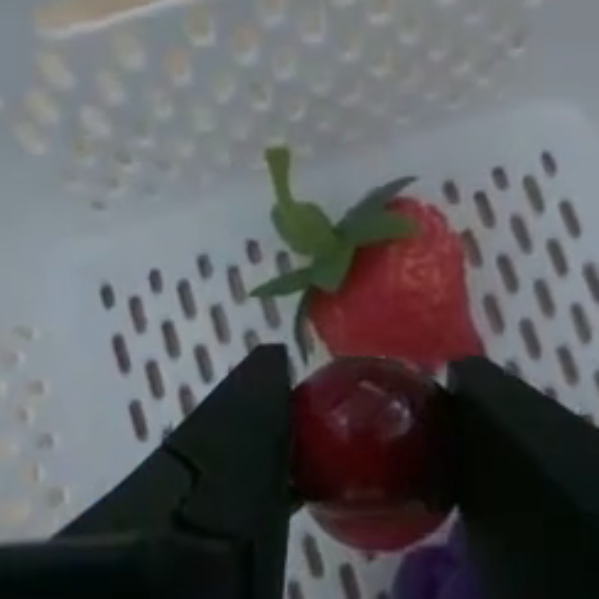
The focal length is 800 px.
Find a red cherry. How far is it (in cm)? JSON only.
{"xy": [364, 406], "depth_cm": 8.6}
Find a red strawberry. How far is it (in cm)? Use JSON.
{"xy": [386, 305], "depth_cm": 13.4}
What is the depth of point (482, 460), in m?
0.089
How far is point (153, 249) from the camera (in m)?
0.159
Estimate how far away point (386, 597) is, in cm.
14.1
